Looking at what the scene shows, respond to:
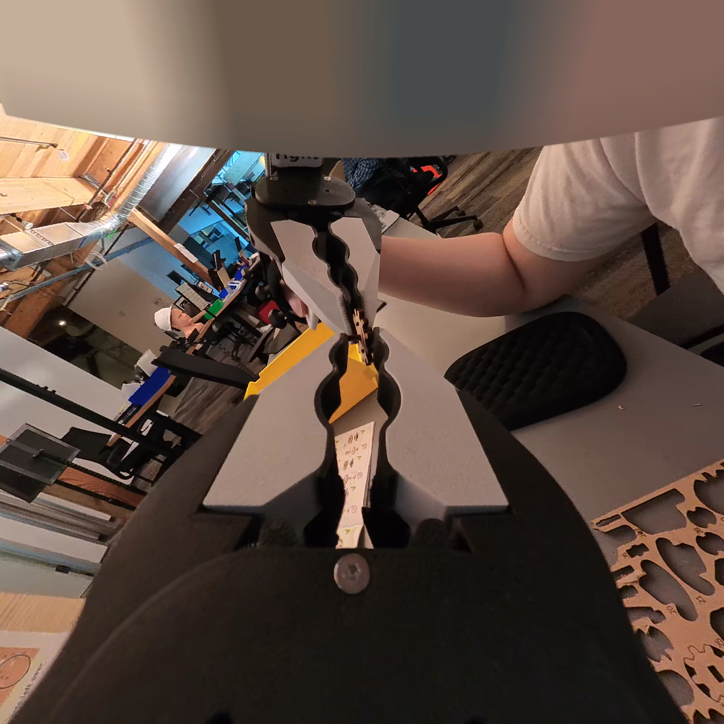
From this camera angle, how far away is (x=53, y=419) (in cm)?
416.6

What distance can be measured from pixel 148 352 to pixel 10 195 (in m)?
3.68

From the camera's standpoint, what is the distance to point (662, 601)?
0.19 metres

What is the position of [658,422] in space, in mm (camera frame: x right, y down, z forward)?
(237, 48, 243)

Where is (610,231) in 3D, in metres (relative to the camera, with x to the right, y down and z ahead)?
(0.222, -0.117, 0.272)

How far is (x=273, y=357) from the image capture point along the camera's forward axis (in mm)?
1214

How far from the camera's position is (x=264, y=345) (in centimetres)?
177.8

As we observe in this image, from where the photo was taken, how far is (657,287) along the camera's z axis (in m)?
0.74

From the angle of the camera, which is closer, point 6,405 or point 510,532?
point 510,532

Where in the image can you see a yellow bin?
(352, 376)

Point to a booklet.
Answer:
(354, 470)

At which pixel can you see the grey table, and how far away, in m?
(587,450), 0.263 m

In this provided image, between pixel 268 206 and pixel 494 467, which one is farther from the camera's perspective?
pixel 268 206

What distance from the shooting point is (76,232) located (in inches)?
172.78

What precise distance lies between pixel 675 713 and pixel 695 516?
0.800ft

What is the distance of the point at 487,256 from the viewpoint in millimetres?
350

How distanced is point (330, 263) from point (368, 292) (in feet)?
0.18

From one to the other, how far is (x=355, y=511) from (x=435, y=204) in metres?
3.32

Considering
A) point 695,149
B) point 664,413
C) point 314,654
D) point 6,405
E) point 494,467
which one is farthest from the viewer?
point 6,405

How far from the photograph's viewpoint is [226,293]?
4737 millimetres
